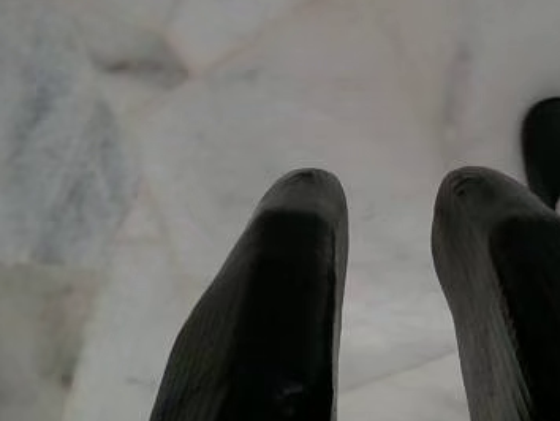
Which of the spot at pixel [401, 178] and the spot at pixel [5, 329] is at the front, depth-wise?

spot at pixel [401, 178]

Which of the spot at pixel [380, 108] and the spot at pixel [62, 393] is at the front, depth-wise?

spot at pixel [380, 108]

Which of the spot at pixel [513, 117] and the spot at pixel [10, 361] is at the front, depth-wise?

spot at pixel [513, 117]

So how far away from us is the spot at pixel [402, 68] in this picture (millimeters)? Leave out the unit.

659

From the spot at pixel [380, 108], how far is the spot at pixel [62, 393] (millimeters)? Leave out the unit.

542

